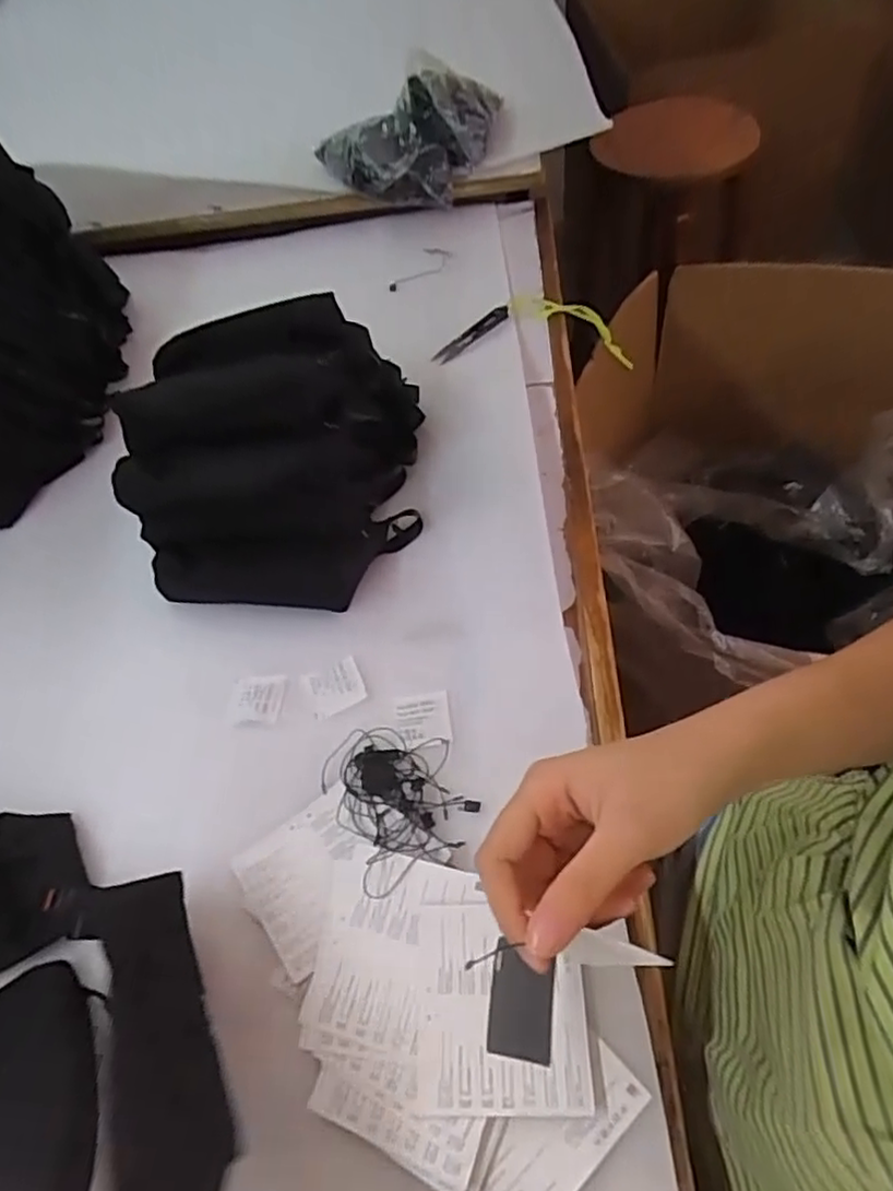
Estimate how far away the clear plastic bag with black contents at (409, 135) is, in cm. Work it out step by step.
Endpoints: (460, 74), (369, 196)
True size: about 17.6 cm
Size in the image = sqrt((460 - 369)^2 + (196 - 74)^2) = 152 px
Focal length: about 720 px
Depth = focal length * true size / size in the image = 720 * 17.6 / 152 = 83.4 cm
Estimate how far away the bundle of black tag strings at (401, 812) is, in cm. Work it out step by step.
Endpoints: (377, 728), (443, 866)
True size: about 10.0 cm
Size in the image = sqrt((443 - 377)^2 + (866 - 728)^2) = 153 px
Depth = focal length * true size / size in the image = 720 * 10.0 / 153 = 47.1 cm
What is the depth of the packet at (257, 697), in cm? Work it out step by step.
Endpoints: (233, 700), (283, 700)
True size: about 3.7 cm
Size in the image = 283 - 233 = 50 px
Depth = focal length * true size / size in the image = 720 * 3.7 / 50 = 53.3 cm
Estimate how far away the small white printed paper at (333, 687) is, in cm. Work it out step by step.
Endpoints: (308, 702), (363, 678)
True size: about 4.4 cm
Size in the image = sqrt((363 - 308)^2 + (702 - 678)^2) = 60 px
Depth = focal length * true size / size in the image = 720 * 4.4 / 60 = 52.8 cm
